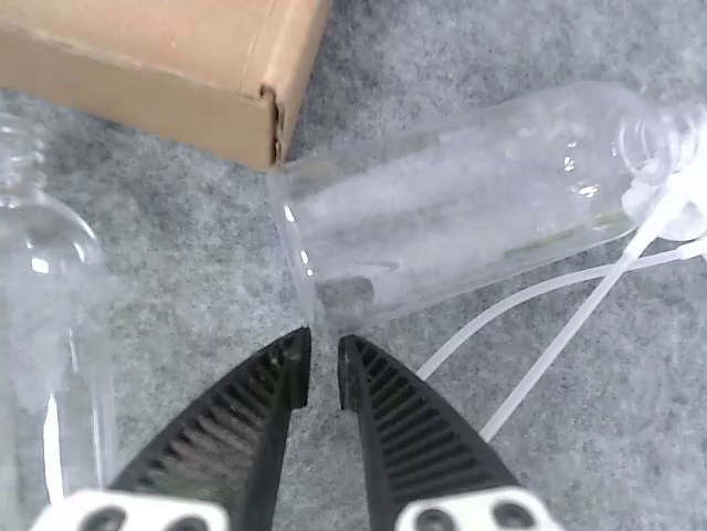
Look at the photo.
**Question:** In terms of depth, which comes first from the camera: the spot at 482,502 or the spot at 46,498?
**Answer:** The spot at 482,502 is nearer the lens.

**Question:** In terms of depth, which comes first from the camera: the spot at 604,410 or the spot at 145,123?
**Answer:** The spot at 145,123 is nearer the lens.

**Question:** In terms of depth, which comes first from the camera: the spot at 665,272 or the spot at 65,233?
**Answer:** The spot at 65,233 is nearer the lens.

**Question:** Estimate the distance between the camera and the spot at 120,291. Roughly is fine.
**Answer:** Close to 13 cm.

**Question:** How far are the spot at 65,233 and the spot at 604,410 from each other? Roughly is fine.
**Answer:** It comes to 16 cm.

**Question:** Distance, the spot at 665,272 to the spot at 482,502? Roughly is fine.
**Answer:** Roughly 12 cm in a straight line.

